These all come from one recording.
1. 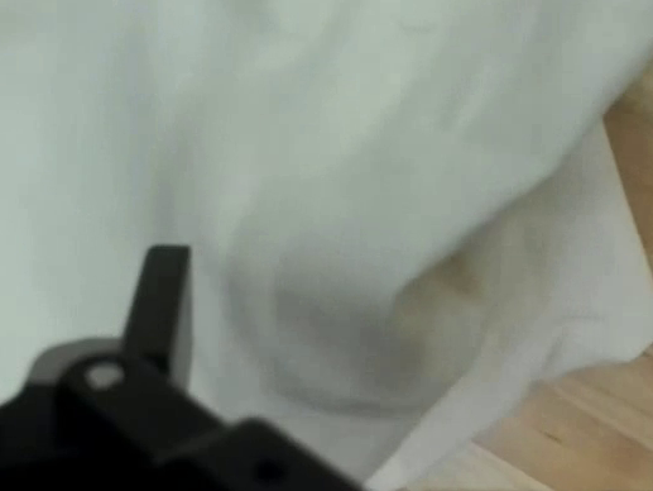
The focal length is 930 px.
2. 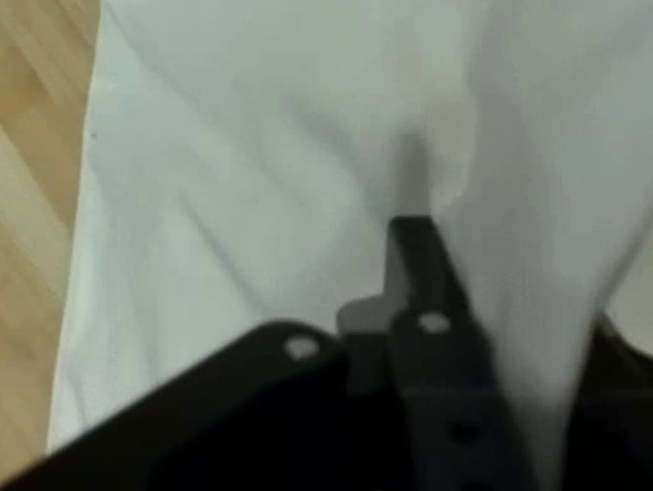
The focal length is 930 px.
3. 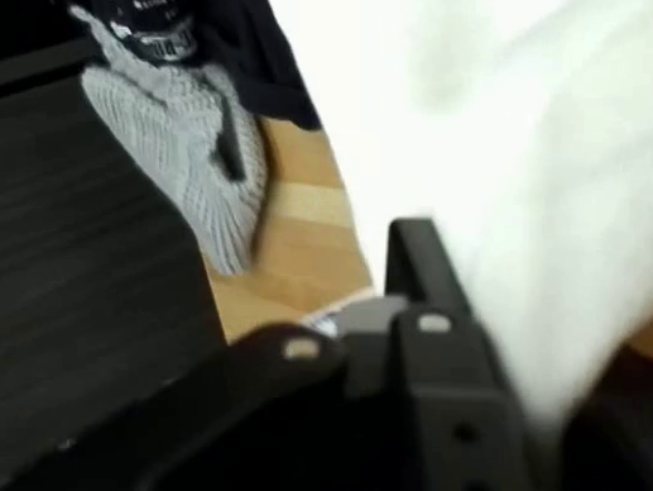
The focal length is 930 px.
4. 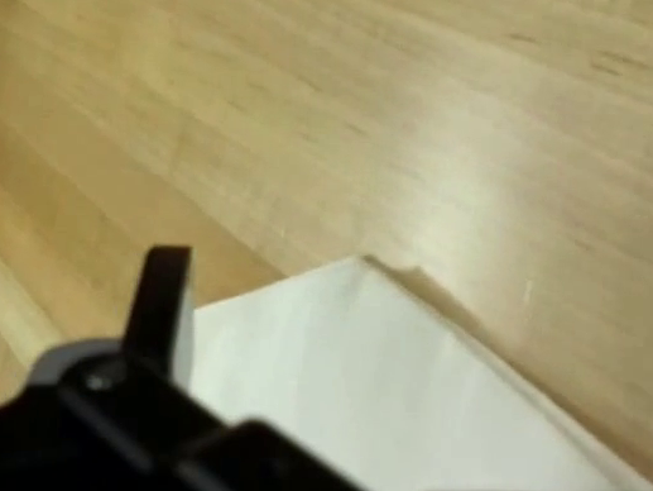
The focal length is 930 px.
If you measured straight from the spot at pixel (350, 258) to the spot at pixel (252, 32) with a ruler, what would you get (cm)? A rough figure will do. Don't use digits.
Eight centimetres
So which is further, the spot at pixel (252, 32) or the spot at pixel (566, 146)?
The spot at pixel (252, 32)
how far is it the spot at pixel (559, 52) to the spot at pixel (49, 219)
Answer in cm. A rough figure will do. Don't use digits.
Twenty-three centimetres
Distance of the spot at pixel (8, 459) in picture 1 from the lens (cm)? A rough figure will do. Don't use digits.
Eleven centimetres
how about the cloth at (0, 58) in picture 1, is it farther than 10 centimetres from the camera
Yes
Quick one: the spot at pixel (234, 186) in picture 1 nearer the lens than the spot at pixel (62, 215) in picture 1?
Yes
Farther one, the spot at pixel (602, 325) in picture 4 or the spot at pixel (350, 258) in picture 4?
The spot at pixel (350, 258) in picture 4
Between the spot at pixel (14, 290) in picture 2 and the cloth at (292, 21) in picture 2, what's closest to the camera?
The cloth at (292, 21) in picture 2
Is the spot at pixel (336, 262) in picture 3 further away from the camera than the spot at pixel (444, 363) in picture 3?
Yes
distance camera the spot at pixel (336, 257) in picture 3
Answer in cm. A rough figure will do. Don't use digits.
Sixty-two centimetres
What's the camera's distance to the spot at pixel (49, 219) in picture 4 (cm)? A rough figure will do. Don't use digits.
Thirty-seven centimetres
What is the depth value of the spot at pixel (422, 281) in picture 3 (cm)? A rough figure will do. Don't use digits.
Fourteen centimetres
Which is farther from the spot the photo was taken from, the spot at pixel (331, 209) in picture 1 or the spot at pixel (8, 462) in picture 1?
The spot at pixel (331, 209) in picture 1
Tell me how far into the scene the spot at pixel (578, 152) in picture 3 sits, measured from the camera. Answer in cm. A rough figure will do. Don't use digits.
Thirteen centimetres
